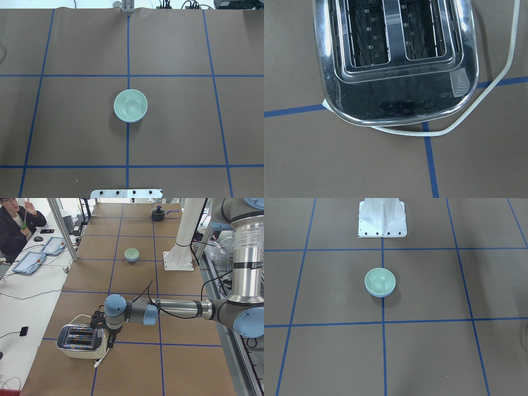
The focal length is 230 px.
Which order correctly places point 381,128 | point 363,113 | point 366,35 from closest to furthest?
point 363,113
point 366,35
point 381,128

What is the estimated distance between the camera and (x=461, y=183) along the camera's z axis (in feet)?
1.259

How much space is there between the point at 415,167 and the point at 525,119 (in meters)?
0.202

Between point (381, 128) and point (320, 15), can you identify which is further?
point (381, 128)

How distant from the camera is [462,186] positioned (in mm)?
383

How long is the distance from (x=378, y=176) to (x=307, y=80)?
209mm

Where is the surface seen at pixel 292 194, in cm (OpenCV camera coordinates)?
(-17.6, 16.3, 38.5)

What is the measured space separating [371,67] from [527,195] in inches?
13.53

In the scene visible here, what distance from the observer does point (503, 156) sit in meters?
0.388

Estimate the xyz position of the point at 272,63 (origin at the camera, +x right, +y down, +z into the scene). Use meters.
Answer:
(-0.223, -0.064, 0.413)

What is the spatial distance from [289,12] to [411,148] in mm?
334

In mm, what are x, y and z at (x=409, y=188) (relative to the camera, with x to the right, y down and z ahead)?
(22, 149, 384)

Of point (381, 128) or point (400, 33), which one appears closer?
point (400, 33)

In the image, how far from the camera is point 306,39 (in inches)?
16.43

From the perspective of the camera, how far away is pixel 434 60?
0.725 ft

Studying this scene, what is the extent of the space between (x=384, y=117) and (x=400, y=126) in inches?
7.15

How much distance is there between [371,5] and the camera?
323 mm

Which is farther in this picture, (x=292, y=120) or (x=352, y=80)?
(x=292, y=120)

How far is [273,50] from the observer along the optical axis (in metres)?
0.416

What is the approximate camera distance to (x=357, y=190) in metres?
0.385

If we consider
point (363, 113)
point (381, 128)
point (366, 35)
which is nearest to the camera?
point (363, 113)

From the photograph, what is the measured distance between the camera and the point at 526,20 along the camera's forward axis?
16.32 inches

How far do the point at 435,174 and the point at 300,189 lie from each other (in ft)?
0.752
